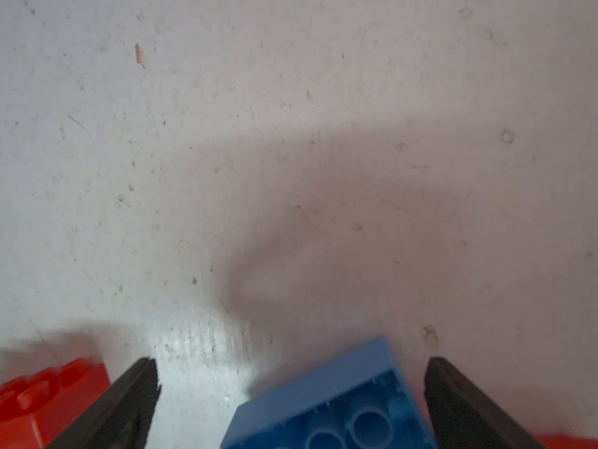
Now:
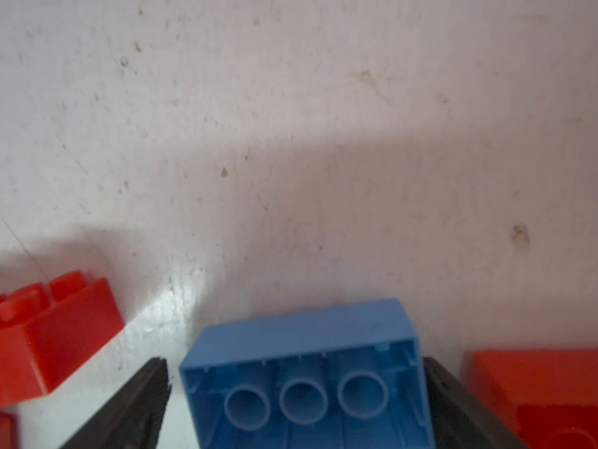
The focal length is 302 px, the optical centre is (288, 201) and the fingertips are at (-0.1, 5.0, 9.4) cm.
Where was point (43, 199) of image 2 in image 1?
[58, 299]
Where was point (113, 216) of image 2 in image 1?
[110, 313]
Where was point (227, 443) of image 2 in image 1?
out of view
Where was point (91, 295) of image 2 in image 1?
[91, 380]
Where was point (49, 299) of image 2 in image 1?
[58, 386]
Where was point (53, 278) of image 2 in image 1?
[62, 366]
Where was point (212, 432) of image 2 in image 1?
out of view
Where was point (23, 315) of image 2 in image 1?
[36, 404]
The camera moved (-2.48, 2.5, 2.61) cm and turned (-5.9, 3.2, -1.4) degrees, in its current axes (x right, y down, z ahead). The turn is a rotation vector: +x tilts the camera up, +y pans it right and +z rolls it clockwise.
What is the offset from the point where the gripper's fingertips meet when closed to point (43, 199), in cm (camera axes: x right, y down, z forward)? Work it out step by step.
In image 1: (58, 299)
Lens distortion: small, but non-square pixels can throw off triangulation
Depth by eye: about 10.4 cm
Right of the camera = (x - centre x) * depth / focal length = (43 - 288) * 10.4 / 302 = -8.4 cm
Down from the camera = (y - centre y) * depth / focal length = (199 - 201) * 10.4 / 302 = -0.1 cm
Offset = (right, down, depth) - fingertips = (-8.4, -0.1, 10.4) - (-0.1, 5.0, 9.4) = (-8.3, -5.1, 1.0) cm
Between the fingers? no
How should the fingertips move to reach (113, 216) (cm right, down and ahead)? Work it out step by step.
In image 1: (110, 313)
Lens distortion: small, but non-square pixels can throw off triangulation
Depth by eye: about 10.3 cm
Right of the camera = (x - centre x) * depth / focal length = (113 - 288) * 10.3 / 302 = -6.0 cm
Down from the camera = (y - centre y) * depth / focal length = (216 - 201) * 10.3 / 302 = 0.5 cm
Offset = (right, down, depth) - fingertips = (-6.0, 0.5, 10.3) - (-0.1, 5.0, 9.4) = (-5.9, -4.5, 0.9) cm
Between the fingers? no
